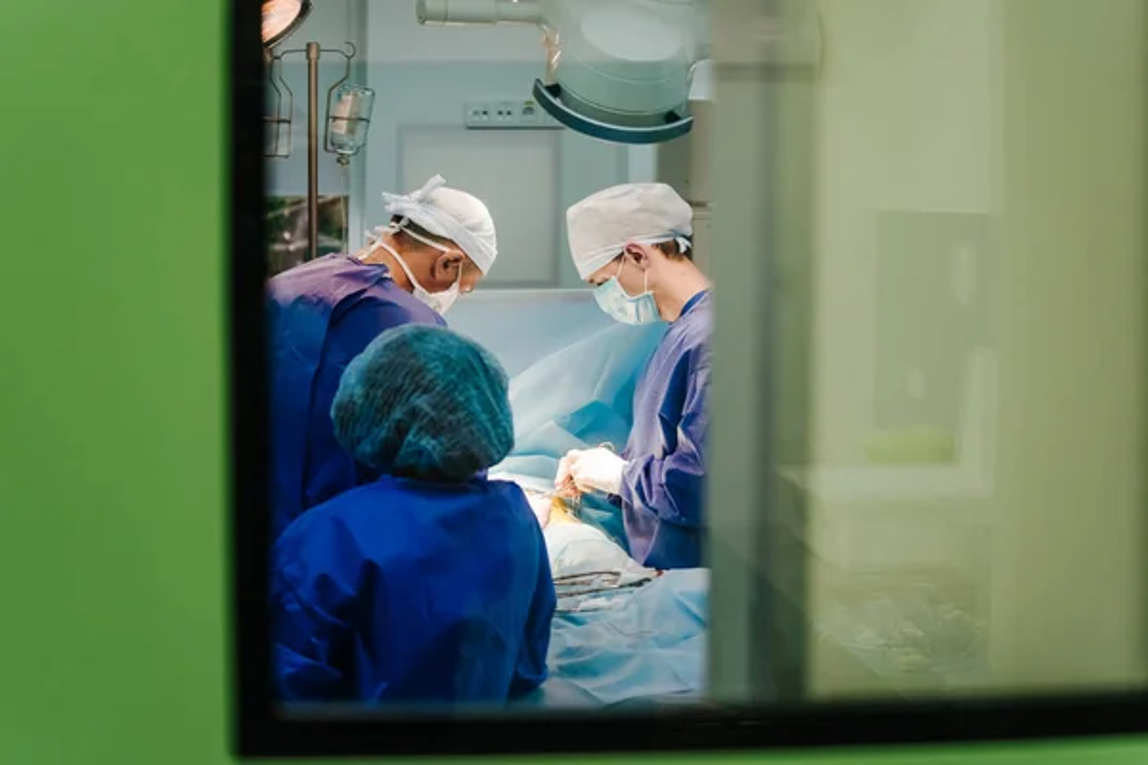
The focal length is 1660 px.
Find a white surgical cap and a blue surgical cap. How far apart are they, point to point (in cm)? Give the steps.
White surgical cap: pixel (624, 222), depth: about 307.8 cm
Blue surgical cap: pixel (423, 406), depth: about 304.5 cm
Gap in the image plane: about 50.3 cm
Depth gap = 307.8 - 304.5 = 3.3 cm
Total distance = sqrt(gap in the image plane^2 + depth gap^2) = sqrt(50.3^2 + 3.3^2) = 50.4 cm
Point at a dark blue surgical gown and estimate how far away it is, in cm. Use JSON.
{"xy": [412, 595], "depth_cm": 301.3}
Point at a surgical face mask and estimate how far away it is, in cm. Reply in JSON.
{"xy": [418, 287], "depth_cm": 304.9}
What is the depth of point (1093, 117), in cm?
312.7
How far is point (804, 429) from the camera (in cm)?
315.2
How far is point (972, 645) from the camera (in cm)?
316.4
